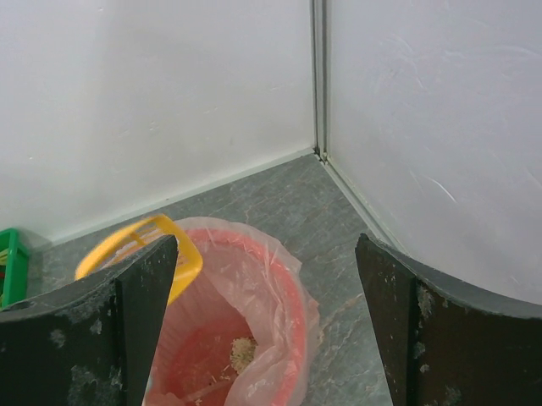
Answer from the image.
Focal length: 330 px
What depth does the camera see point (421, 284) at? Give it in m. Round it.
0.09
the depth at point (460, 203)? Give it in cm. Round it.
45
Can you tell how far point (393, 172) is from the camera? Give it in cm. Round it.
59
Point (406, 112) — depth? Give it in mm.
492
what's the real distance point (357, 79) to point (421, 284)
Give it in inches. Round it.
22
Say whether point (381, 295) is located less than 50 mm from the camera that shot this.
nope
